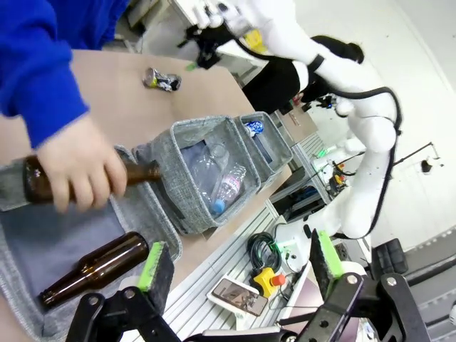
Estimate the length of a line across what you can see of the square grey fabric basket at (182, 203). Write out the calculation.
Real size ≈ 22.6 cm
Opposite edges: (175, 122), (229, 219)
Size in the image = √((229 - 175)² + (219 - 122)²) = 111 px
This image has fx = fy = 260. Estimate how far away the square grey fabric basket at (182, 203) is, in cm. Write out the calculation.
Distance from the camera = focal length · real size / size in the image = 260 · 22.6 / 111 = 52.9 cm
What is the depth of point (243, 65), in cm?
269.4
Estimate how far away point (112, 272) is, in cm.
33.8
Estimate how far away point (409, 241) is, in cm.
297.3
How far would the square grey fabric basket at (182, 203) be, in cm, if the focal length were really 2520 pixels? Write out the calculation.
Distance from the camera = focal length · real size / size in the image = 2520 · 22.6 / 111 = 513.1 cm
